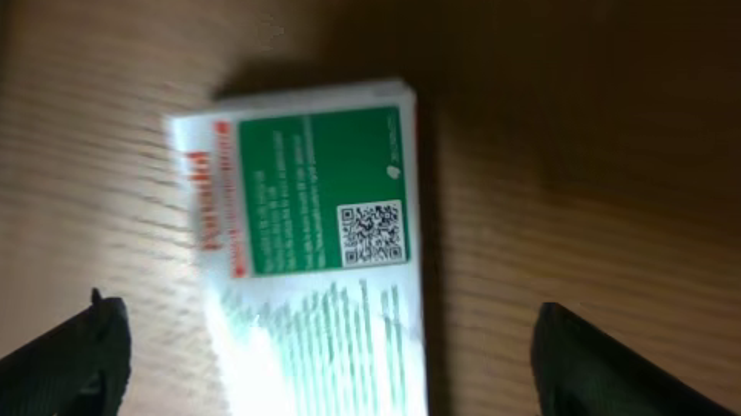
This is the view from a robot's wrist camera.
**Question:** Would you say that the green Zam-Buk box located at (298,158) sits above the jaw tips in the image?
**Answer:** Yes

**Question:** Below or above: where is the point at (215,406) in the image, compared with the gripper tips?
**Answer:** Below

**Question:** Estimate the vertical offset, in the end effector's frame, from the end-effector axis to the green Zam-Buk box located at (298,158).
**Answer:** Up 2.9 cm

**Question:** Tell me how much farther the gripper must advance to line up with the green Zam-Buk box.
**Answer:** 2.1 cm

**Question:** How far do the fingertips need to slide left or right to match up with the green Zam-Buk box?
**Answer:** Left 0.6 cm

